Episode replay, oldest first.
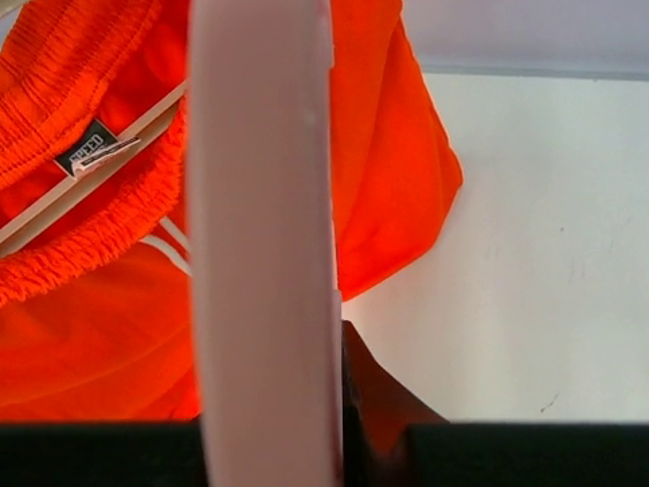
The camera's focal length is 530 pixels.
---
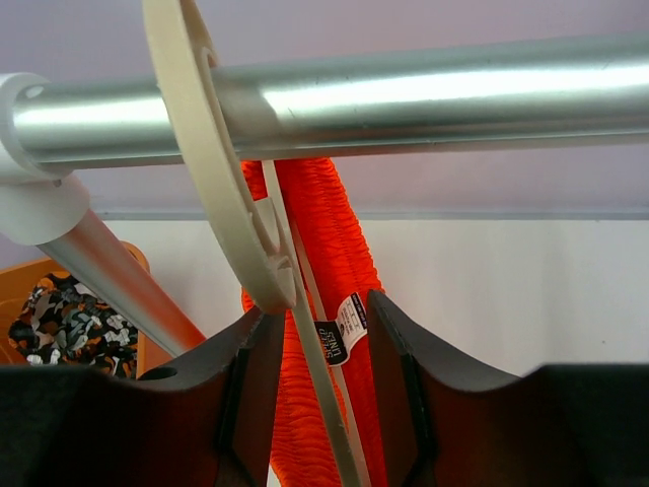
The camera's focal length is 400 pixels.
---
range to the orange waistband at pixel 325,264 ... 21.2 centimeters
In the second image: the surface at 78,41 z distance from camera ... 51.1 centimeters
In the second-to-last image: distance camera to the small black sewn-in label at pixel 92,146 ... 26.6 centimeters
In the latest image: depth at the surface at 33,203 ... 10.7 centimeters
